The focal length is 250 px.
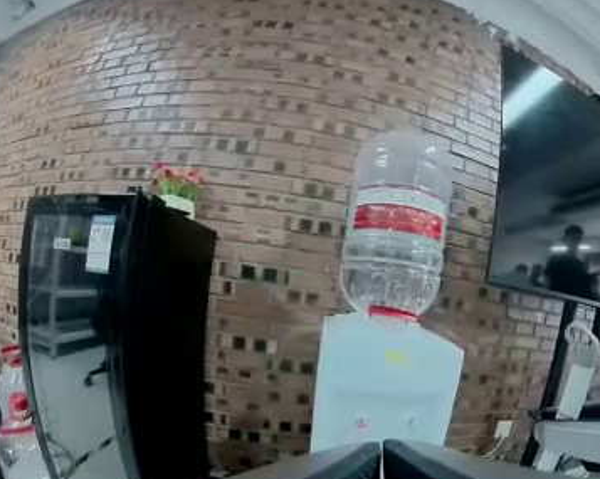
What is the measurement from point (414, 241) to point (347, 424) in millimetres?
423

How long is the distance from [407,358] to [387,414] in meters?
0.13

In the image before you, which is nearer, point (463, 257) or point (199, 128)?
point (463, 257)

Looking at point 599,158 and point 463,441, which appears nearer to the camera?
point 599,158

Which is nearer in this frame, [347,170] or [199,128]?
[347,170]

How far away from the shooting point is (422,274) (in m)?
0.52

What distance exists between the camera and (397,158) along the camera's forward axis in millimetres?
574

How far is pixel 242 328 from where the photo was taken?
0.91 meters

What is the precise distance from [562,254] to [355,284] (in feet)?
1.92

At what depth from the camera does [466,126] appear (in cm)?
96.3

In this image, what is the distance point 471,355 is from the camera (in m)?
0.80

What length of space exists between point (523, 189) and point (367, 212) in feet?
1.35

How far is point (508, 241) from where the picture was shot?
481 millimetres

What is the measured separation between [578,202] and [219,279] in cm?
120.0

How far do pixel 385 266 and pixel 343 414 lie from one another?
33.1 centimetres

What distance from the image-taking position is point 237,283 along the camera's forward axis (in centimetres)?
93.3

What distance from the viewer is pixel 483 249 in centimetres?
86.9

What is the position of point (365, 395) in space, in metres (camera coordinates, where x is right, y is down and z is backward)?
(0.115, 0.307, -0.427)

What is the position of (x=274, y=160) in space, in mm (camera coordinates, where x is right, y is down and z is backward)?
(-97, -288, -992)

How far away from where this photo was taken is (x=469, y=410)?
0.75m

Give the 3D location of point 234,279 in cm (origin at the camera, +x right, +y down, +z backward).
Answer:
(-23.5, 13.6, -93.6)
